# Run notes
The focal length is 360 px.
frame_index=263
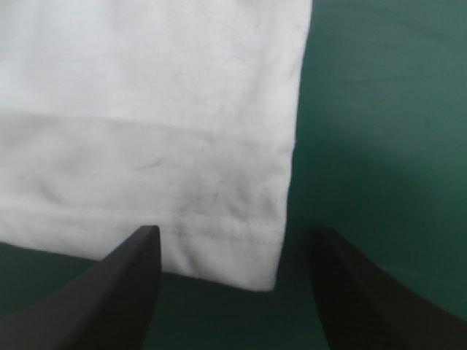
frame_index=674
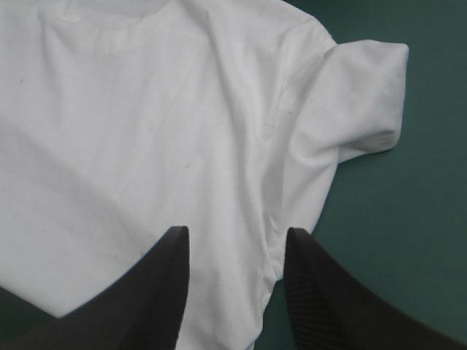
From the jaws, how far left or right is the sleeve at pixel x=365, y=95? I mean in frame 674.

9.8cm to the right

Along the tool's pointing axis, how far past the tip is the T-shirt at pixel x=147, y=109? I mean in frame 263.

1.4cm

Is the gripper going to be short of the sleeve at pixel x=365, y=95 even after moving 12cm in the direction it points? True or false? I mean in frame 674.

True

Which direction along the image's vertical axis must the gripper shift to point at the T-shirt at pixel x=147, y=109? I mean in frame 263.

Up

